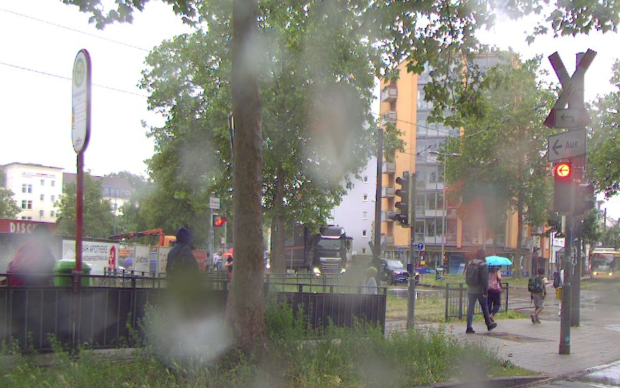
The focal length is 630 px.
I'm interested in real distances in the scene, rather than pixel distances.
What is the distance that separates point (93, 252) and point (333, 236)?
25392mm

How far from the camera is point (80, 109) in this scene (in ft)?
24.3

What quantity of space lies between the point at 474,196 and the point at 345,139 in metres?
26.6

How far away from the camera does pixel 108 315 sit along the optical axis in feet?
24.9

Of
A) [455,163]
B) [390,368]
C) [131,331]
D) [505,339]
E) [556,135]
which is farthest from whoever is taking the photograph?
[455,163]

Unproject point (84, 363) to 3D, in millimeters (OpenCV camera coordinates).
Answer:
(-2363, 1709, 6487)

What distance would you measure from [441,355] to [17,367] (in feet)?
17.0

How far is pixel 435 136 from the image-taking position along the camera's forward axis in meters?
67.5

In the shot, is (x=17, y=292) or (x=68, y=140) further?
(x=68, y=140)

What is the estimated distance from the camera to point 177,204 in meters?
56.2

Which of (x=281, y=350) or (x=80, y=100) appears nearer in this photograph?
(x=281, y=350)

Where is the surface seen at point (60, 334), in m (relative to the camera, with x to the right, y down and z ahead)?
(-2.88, 1.55, 7.15)

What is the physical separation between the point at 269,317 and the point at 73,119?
3.23 metres

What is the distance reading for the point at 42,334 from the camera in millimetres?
5913

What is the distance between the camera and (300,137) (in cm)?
3157

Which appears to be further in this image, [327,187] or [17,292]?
[327,187]

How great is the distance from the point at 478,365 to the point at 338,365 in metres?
1.96

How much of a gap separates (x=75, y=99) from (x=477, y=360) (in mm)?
5965

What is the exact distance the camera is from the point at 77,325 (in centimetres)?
734

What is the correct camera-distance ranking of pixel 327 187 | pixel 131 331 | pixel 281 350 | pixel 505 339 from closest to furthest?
pixel 131 331 → pixel 281 350 → pixel 505 339 → pixel 327 187

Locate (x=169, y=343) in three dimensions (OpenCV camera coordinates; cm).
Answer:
(-142, 146, 627)

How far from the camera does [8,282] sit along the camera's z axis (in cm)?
689

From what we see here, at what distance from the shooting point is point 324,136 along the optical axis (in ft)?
90.7
